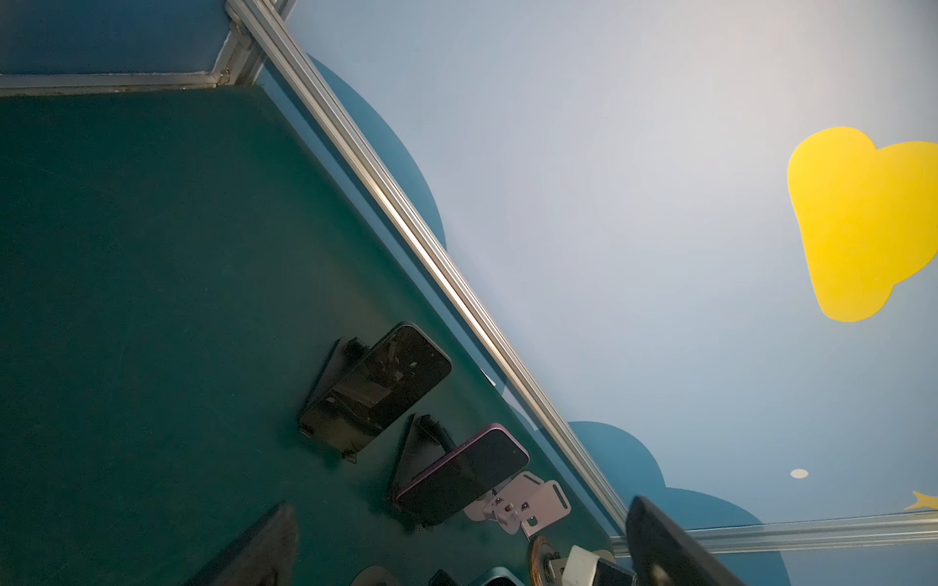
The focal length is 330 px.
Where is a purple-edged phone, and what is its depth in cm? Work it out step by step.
Position in the image: (457, 479)
Edge pixels: (409, 512), (515, 440)
Apparent span = sqrt((515 - 409)**2 + (512 - 440)**2) = 128 px
True span ~ 14.4 cm
Distance = focal length * true span / apparent span = 330 * 14.4 / 128 = 37.1 cm
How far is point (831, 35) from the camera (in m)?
0.315
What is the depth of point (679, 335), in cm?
50.9
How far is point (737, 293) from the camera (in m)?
0.456
